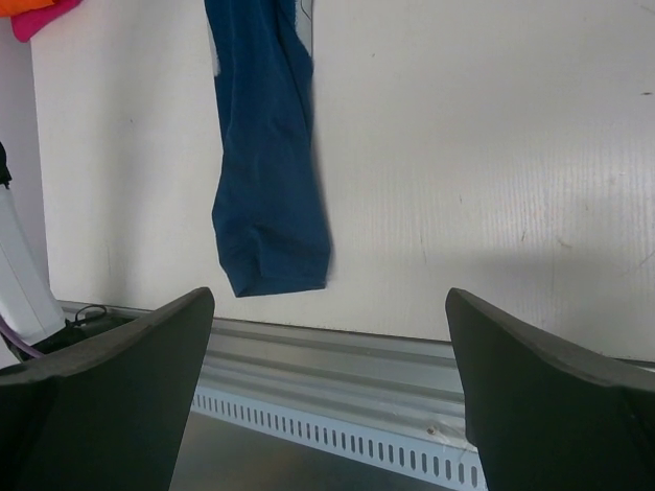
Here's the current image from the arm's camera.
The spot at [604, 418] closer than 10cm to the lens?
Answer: yes
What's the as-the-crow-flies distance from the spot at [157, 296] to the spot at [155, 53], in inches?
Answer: 13.0in
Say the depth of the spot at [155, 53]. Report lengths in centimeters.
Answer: 54.8cm
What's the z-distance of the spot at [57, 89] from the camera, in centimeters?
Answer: 67.8cm
